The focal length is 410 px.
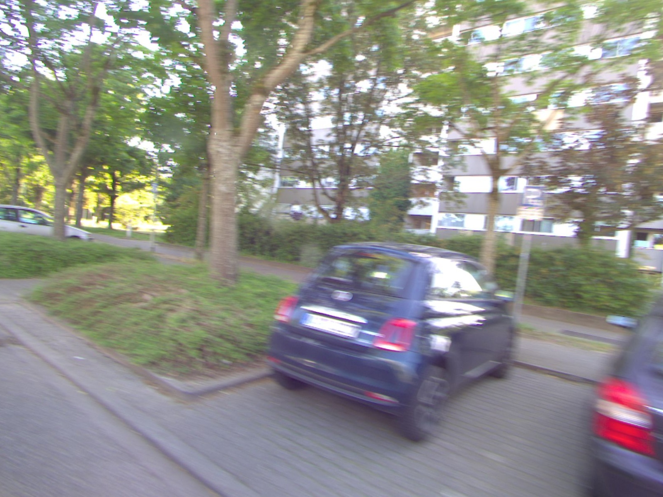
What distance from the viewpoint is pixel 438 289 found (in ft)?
11.7

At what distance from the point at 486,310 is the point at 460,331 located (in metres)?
0.71

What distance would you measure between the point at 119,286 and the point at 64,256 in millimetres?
5279

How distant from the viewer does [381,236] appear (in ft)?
49.7

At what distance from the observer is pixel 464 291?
12.5ft

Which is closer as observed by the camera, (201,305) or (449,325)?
(449,325)

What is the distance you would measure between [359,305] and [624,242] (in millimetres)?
28716

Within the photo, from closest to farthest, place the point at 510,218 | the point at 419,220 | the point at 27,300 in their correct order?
the point at 27,300 → the point at 510,218 → the point at 419,220

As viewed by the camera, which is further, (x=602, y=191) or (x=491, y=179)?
(x=602, y=191)

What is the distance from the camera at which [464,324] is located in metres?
3.59

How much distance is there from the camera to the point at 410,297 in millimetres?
3168

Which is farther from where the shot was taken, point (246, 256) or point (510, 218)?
point (510, 218)

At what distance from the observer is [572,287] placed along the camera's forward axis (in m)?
10.3

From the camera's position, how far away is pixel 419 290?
3.28m

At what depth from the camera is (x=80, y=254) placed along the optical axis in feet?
33.5

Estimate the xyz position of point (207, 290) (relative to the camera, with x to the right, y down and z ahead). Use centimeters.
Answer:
(-175, 58, 593)

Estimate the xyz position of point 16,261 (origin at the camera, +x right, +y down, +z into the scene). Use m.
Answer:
(-6.73, 0.29, 9.24)

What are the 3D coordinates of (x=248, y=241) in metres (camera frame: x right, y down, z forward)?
(-3.88, -0.32, 19.63)

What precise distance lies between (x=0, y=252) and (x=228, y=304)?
6.98 meters

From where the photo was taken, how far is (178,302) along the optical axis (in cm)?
541

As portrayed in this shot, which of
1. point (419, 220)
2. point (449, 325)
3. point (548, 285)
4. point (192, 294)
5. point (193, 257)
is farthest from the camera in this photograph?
point (419, 220)

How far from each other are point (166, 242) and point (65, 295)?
725 inches

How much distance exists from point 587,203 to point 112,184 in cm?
3235
